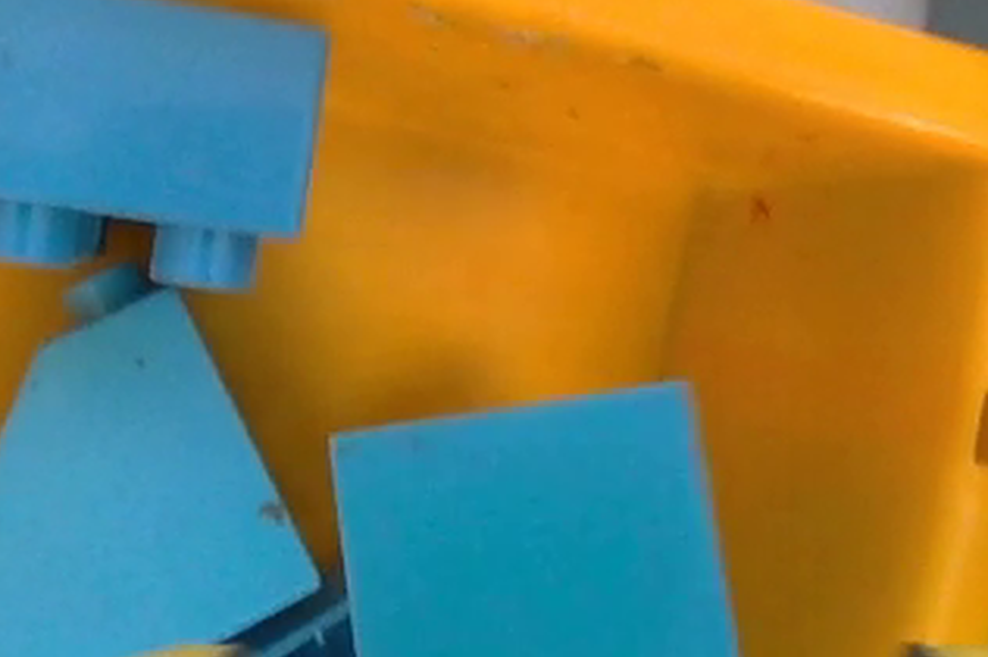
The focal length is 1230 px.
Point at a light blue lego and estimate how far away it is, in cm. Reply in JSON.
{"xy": [529, 583], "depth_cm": 11.2}
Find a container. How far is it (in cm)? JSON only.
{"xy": [839, 308], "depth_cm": 14.0}
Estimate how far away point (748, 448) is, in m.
0.155
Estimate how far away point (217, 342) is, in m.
0.167
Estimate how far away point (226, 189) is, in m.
0.107
